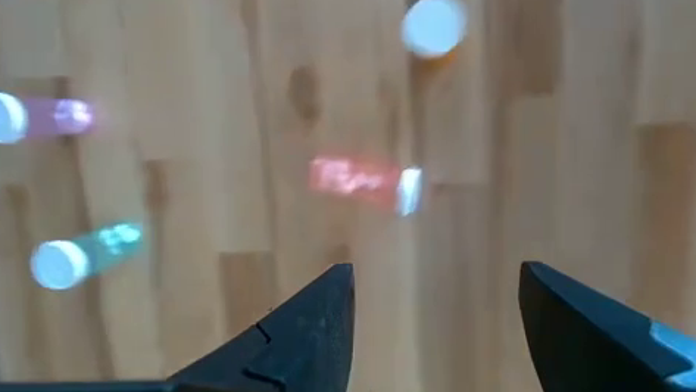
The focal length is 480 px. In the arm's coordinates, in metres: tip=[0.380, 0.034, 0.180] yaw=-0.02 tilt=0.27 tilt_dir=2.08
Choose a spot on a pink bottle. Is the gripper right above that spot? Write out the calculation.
Pink bottle: pixel (9, 118)
Going straight down, the gripper lands at: (459, 192)
Offset right in the image: about -0.236 m
Offset up in the image: about 0.042 m
Image right, in the arm's axes = (cos(yaw), sin(yaw)) = (cos(-0.02), sin(-0.02)) = (1.000, -0.020)
Image up, in the arm's axes = (-sin(yaw), cos(yaw)) = (0.020, 1.000)
Move = offset right * image right + offset up * image up = -0.236 * (1.000, -0.020) + 0.042 * (0.020, 1.000) = (-0.235, 0.047) m
Goal = tip + move = (0.380, 0.034) + (-0.235, 0.047) = (0.145, 0.081) m
Distance to move = sqrt((-0.235)^2 + 0.047^2) = 0.240 m
Lined up (within 0.02 m)? 0.240 >= 0.02, so no
